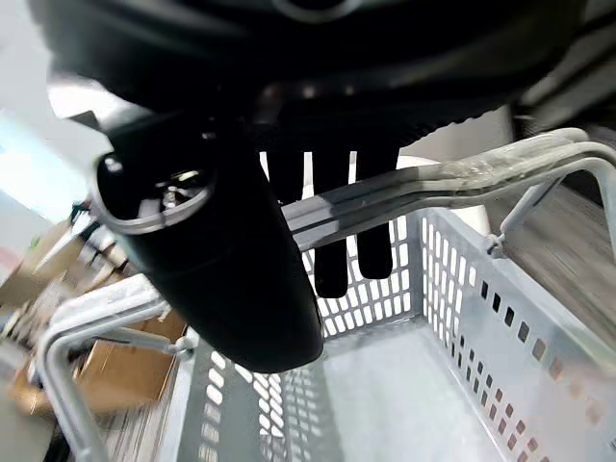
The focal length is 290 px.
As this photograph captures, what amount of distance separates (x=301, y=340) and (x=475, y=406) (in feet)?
1.093

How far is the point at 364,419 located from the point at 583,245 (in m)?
0.818

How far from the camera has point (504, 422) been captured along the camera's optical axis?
0.874 ft

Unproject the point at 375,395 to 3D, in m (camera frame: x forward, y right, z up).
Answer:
(0.362, 0.086, -0.193)

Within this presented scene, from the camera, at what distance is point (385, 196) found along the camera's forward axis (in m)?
0.112

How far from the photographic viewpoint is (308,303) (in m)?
0.078

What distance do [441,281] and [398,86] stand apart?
303 mm

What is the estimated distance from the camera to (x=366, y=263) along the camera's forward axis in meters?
0.132

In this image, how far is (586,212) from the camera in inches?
32.41

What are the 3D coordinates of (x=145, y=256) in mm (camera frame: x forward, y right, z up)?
(54, -30, -3)

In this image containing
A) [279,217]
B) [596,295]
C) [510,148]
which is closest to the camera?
[279,217]

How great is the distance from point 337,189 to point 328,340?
35.8cm

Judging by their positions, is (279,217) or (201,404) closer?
(279,217)

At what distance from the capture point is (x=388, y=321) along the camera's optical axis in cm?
41.7

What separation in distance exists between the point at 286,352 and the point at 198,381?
9.26 inches

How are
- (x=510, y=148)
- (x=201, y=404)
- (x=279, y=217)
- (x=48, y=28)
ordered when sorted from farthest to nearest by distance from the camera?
(x=201, y=404) → (x=510, y=148) → (x=279, y=217) → (x=48, y=28)

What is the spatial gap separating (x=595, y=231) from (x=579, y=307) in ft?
0.773

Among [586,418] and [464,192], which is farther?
[586,418]

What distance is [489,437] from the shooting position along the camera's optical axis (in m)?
0.290

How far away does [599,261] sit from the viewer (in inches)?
28.71

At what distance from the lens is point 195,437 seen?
0.240m

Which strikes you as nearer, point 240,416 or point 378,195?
point 378,195

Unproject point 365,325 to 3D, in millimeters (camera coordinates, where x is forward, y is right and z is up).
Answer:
(420, 84, -123)
